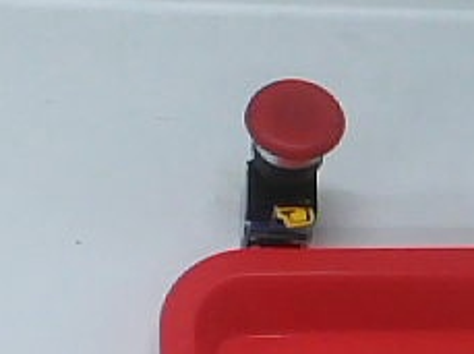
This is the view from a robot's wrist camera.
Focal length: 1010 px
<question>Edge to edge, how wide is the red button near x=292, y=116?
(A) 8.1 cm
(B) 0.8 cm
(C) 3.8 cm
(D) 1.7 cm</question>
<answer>C</answer>
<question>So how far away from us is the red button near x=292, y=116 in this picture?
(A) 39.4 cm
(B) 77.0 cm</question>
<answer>A</answer>
